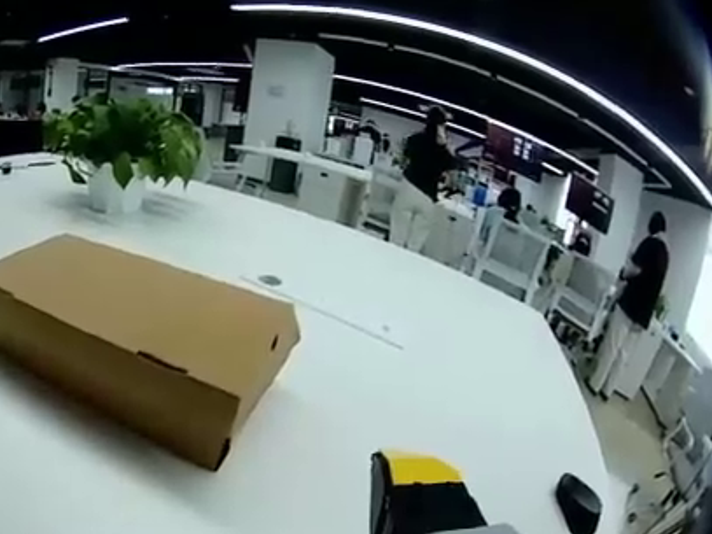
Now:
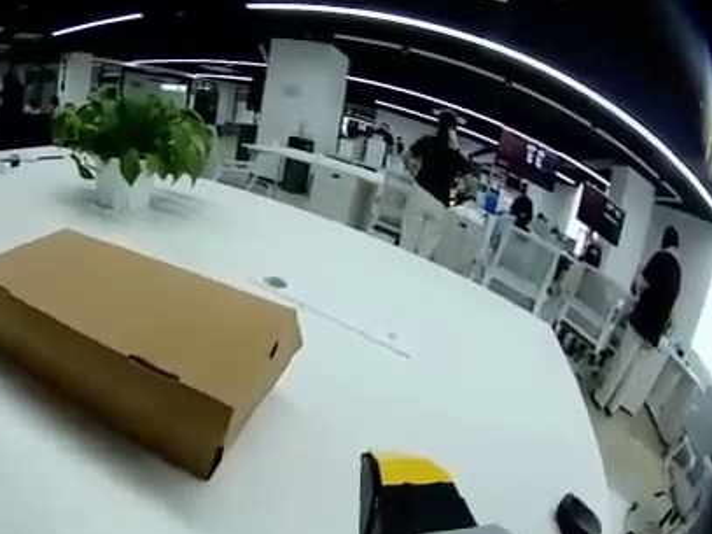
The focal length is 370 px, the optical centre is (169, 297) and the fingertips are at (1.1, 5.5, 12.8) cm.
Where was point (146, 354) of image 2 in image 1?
[153, 350]
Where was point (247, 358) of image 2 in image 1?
[249, 351]
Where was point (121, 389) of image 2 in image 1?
[129, 386]
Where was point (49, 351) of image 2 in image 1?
[54, 351]
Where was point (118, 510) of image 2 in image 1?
[129, 504]
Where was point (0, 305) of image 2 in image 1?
[4, 309]
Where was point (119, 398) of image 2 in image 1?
[128, 395]
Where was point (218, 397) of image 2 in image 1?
[227, 388]
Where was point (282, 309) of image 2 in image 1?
[280, 304]
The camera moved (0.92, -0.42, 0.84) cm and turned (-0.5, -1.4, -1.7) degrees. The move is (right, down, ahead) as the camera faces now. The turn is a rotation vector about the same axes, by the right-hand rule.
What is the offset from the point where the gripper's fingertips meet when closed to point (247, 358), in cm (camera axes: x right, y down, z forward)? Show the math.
In image 1: (249, 351)
Lens distortion: small
Without the rotation = (249, 351) rotated by (0.5, 1.4, 1.7) degrees = (257, 350)
Disparity in x = 257 - 247 = 10 px
Pixels from centre = 257 - 169 = 88 px
Depth = (focal length × move right - pixels from centre × move ahead) / disparity = (370 × 0.92 - 88 × 0.84) / 10 = (340.4 - 73.92) / 10 = 266.48 / 10 = 26.6 cm
Right of the camera = (x - centre x) × depth / focal length = (247 - 169) × 26.6 / 370 = 5.6 cm
Down from the camera = (y - centre y) × depth / focal length = (358 - 297) × 26.6 / 370 = 4.4 cm
From the fingertips = (right, down, depth) - fingertips = (5.6, 4.4, 26.6) - (1.1, 5.5, 12.8) = (4.5, -1.1, 13.8) cm
Between the fingers? no
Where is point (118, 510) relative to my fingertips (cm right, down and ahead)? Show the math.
In image 1: (129, 504)
Lens distortion: too large to triangulate
Depth by eye ≈ 23.5 cm
Right of the camera ≈ -3.8 cm
Down from the camera ≈ 15.5 cm
From the fingertips = (right, down, depth) - fingertips = (-3.8, 15.5, 23.5) - (1.1, 5.5, 12.8) = (-4.9, 10.0, 10.7) cm
Between the fingers? no
